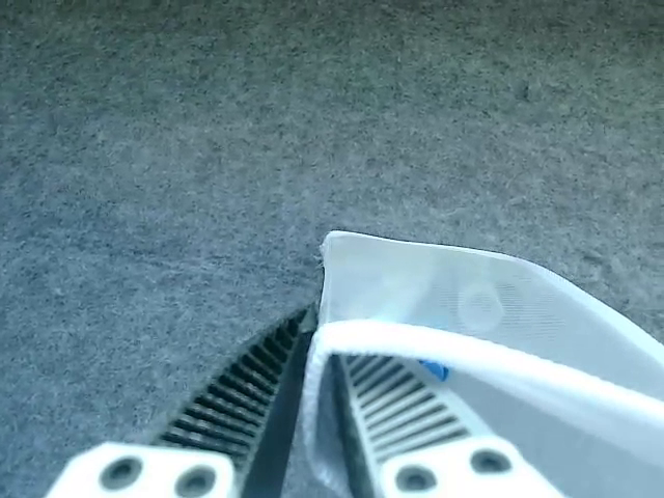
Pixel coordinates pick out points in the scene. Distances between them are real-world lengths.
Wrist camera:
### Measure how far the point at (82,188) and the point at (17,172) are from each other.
0.048 metres

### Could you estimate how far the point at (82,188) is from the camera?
0.312 metres

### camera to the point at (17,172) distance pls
0.316 metres

